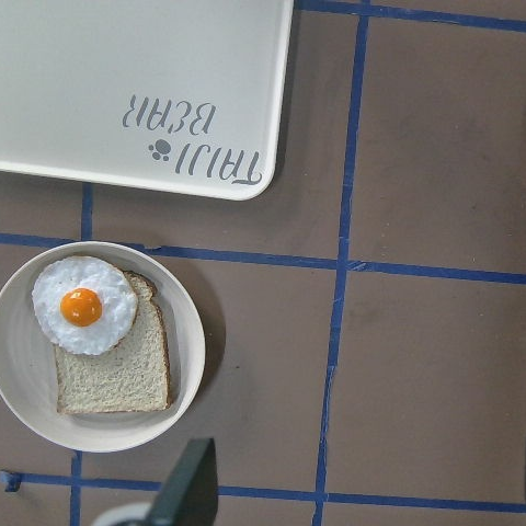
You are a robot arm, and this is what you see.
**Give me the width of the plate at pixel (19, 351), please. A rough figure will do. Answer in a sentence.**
The true width of the plate at pixel (19, 351) is 0.20 m.

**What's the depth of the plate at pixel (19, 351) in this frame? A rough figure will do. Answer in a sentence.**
The photo places the plate at pixel (19, 351) at a depth of 0.48 m.

